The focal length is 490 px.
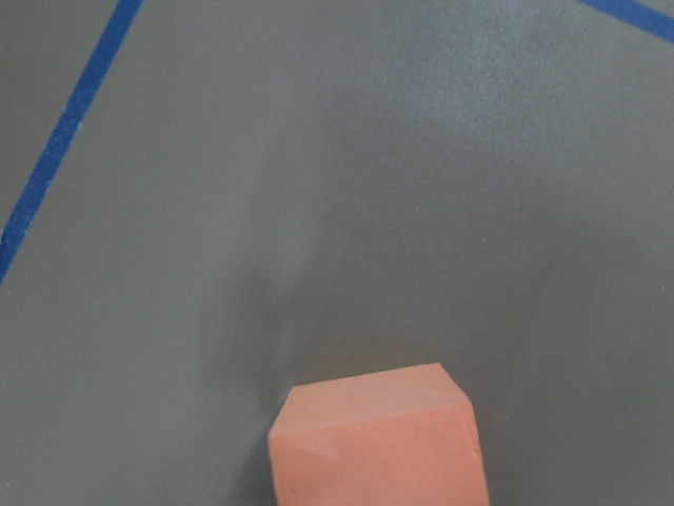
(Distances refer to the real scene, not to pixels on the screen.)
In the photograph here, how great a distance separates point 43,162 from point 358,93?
0.139 meters

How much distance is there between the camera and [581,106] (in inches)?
8.05

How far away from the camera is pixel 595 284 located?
0.665ft

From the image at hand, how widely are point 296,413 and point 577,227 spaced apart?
0.138m

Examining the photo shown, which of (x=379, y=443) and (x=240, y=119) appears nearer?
(x=379, y=443)

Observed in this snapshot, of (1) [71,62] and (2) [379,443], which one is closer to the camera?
(2) [379,443]

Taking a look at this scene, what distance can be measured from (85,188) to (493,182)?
0.174 meters

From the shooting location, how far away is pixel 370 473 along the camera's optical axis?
14.3cm

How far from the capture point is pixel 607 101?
204 millimetres

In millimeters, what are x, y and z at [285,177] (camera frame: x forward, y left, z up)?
(207, 22, 31)

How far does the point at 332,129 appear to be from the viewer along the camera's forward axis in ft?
0.679

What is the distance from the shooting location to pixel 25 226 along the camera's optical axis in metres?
0.209

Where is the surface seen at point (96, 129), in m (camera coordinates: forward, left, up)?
(0.209, 0.104, 0.053)

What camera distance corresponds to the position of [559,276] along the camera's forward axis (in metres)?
0.203

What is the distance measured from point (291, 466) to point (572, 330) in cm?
13.0

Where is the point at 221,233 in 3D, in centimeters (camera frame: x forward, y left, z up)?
(20.7, 4.9, 0.8)

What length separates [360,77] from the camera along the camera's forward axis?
0.207 meters

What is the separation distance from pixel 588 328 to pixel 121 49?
232mm

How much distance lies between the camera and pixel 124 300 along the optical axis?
0.680ft

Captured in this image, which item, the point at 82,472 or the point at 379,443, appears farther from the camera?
the point at 82,472

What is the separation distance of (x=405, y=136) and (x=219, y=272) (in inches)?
3.86
